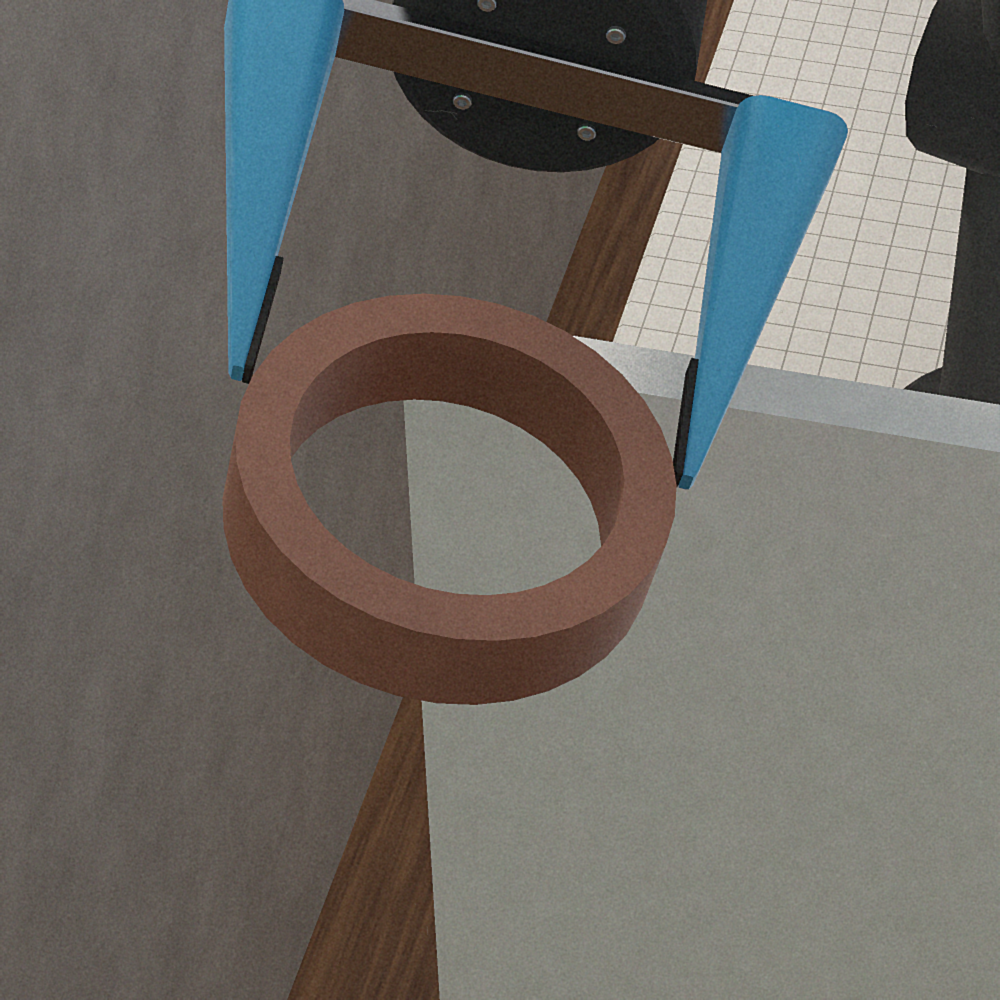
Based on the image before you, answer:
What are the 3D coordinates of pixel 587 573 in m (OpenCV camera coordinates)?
(0.019, 0.016, 0.620)

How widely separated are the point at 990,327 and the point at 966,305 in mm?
12

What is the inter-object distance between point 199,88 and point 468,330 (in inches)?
27.71

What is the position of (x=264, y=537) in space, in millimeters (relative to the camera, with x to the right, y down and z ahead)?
(-51, 8, 612)

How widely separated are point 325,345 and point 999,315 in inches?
16.08

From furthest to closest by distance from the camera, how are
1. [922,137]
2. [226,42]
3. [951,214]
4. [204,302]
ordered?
[204,302]
[951,214]
[922,137]
[226,42]

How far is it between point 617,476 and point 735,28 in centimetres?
70.7

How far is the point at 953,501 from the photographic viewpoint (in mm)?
841

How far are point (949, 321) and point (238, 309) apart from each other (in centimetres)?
43.2

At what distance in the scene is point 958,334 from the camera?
101.9 centimetres

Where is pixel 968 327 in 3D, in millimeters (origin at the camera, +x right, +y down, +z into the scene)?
(167, -61, 1009)

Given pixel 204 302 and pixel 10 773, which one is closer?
pixel 10 773

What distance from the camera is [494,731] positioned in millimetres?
972

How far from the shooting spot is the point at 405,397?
67.3 cm

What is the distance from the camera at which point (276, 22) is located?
0.712 meters

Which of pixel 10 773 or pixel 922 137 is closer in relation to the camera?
pixel 922 137

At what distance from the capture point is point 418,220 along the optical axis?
1.790 metres

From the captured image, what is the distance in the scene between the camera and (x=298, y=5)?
0.716 meters

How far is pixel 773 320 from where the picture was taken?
46.06 inches

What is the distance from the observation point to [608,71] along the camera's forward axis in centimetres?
73.1

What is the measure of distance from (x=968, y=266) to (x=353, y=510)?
2.642 feet

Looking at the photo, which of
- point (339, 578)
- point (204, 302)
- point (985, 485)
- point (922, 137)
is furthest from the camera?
point (204, 302)
